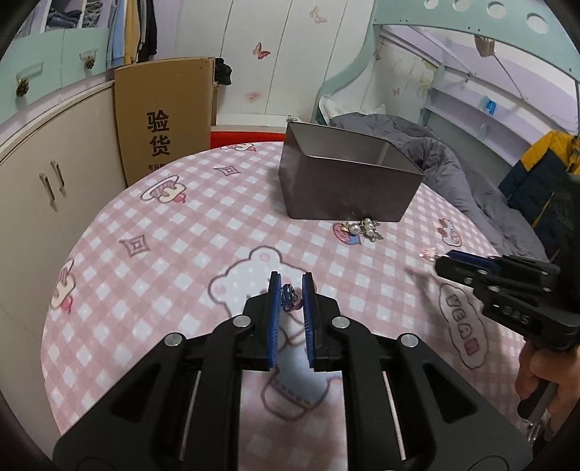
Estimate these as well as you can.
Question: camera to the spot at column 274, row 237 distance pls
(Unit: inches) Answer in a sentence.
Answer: The camera is separated from the spot at column 274, row 237 by 7.7 in.

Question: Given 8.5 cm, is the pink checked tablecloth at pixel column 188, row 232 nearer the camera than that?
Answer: No.

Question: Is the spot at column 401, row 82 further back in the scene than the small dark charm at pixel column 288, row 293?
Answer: Yes.

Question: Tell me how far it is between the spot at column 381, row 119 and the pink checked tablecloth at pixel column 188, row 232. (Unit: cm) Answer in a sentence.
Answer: The segment joining the spot at column 381, row 119 and the pink checked tablecloth at pixel column 188, row 232 has a length of 163.5 cm.

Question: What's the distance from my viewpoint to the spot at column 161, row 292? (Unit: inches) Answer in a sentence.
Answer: Looking through the camera, the spot at column 161, row 292 is about 5.2 in away.

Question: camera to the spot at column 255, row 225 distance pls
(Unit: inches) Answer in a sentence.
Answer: The camera is separated from the spot at column 255, row 225 by 7.9 in.

